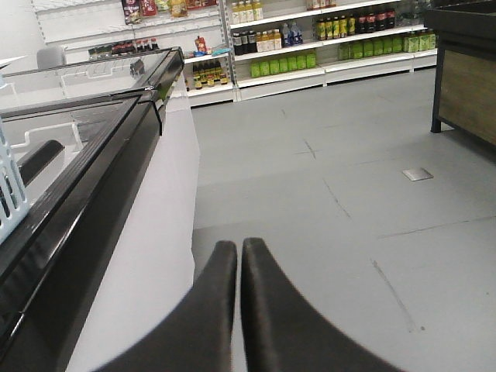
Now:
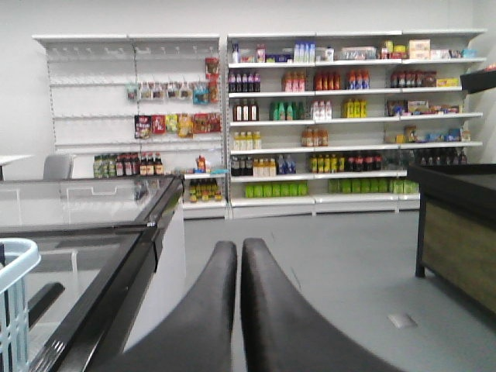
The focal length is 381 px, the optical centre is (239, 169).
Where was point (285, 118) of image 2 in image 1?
out of view
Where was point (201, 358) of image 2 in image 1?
on the gripper
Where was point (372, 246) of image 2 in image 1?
[386, 108]
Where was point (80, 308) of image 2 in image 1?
[82, 159]
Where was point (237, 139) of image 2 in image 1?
[236, 10]
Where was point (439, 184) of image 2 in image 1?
[461, 26]
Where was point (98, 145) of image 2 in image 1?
[90, 37]
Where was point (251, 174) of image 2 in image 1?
[255, 50]
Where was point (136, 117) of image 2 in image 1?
[123, 0]
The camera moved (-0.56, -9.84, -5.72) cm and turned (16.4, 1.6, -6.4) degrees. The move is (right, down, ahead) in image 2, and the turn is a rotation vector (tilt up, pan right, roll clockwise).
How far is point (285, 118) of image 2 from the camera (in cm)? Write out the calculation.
Match in image 1: out of view, so can't triangulate
Depth by eye: about 408.7 cm
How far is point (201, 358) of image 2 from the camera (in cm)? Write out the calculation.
Match in image 1: it moves with the camera, so can't triangulate
Depth by eye: about 6.0 cm
